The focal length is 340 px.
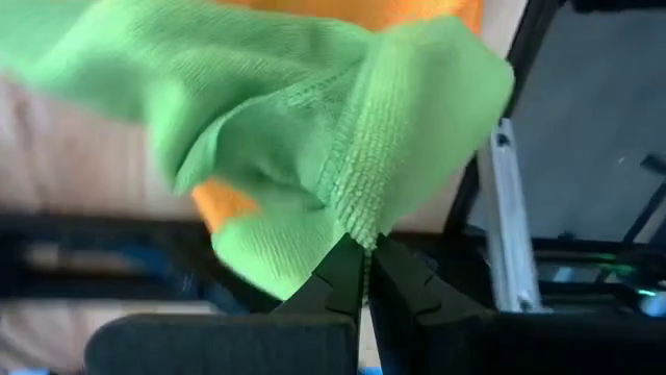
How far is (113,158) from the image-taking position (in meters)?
0.234

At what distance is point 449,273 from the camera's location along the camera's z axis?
10.27 inches

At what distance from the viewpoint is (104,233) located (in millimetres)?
246

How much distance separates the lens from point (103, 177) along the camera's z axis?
240 millimetres

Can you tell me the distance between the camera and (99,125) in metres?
0.222

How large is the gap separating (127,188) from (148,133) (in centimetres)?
5.0

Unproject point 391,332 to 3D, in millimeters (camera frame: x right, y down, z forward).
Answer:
(12, 31, 73)

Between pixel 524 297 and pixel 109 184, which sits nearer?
pixel 524 297

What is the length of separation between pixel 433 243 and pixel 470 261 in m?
0.037

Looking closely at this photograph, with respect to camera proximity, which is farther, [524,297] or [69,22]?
[524,297]

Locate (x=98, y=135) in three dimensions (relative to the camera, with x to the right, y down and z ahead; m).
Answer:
(-0.160, -0.037, 0.225)

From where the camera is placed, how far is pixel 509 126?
25.3 cm

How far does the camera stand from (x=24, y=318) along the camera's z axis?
0.945ft

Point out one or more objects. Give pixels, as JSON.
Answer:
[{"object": "green towel", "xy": [302, 135]}, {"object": "orange towel", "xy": [225, 200]}]

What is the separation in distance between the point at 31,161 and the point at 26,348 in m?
0.198

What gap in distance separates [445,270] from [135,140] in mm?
247

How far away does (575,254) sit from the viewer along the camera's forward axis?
13.02 inches

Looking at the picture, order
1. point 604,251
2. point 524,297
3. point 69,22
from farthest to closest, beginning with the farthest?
point 604,251
point 524,297
point 69,22
